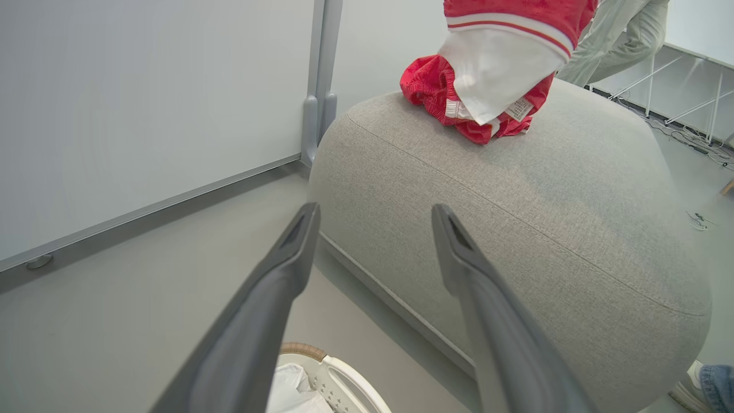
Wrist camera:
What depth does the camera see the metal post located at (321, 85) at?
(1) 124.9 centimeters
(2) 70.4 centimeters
2
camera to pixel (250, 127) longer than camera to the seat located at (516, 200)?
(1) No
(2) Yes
2
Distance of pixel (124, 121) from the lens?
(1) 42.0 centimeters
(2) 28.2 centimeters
1
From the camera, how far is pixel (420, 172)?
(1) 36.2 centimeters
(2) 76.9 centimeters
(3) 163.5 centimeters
1
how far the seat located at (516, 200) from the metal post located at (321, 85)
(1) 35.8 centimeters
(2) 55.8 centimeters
2
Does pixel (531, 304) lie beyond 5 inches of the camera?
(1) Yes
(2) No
1
